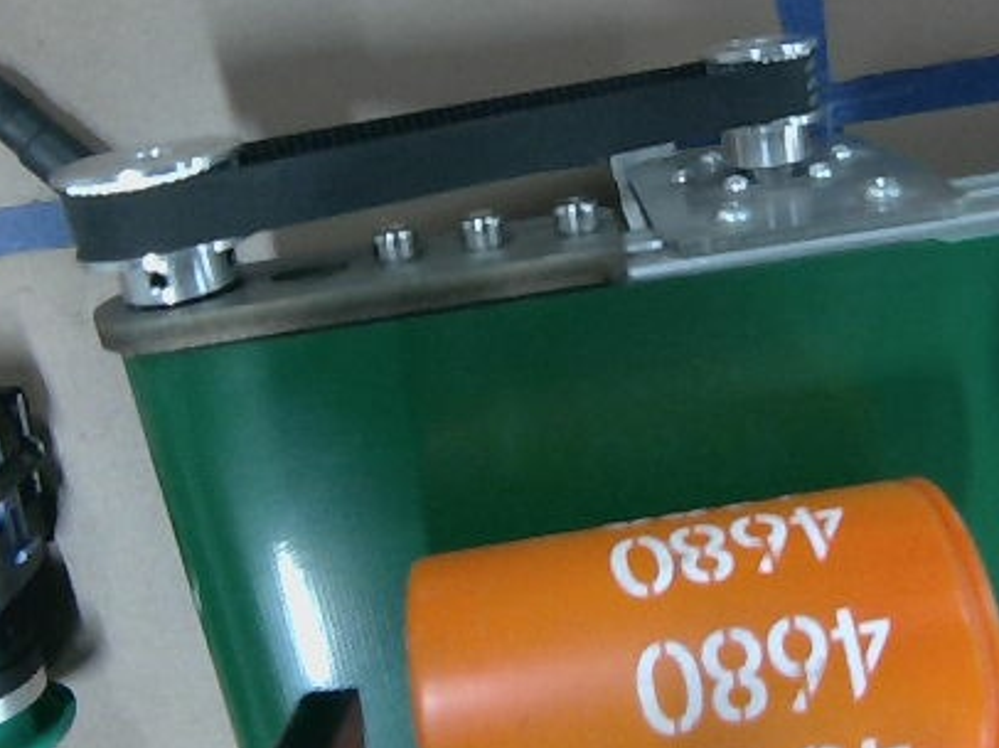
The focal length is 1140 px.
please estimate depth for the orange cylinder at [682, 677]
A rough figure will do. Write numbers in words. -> fifteen centimetres
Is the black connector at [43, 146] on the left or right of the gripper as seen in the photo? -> left
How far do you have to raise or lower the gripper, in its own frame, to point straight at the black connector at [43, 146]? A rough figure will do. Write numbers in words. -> up: eight centimetres
